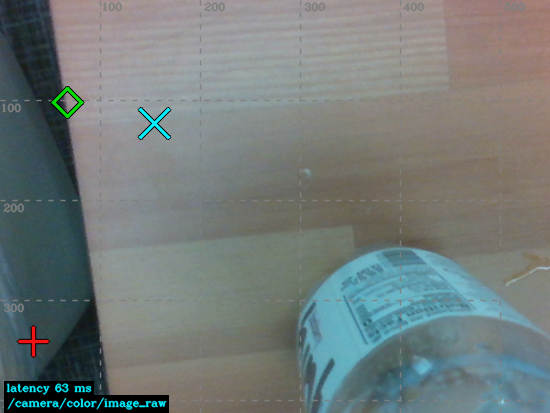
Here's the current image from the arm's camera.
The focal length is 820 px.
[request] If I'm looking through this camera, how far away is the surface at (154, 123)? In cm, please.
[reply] 29.0
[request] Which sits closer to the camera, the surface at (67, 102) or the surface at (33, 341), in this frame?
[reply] surface at (67, 102)
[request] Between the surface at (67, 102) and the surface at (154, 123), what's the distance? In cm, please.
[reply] 3.0
